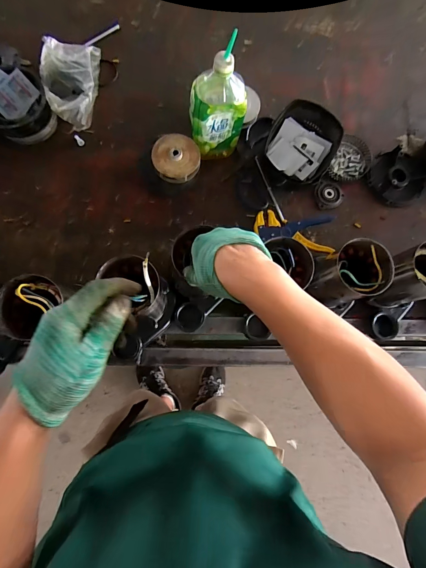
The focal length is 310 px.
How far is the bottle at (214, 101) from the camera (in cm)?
57.3
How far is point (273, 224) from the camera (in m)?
0.631
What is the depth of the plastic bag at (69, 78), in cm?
64.7
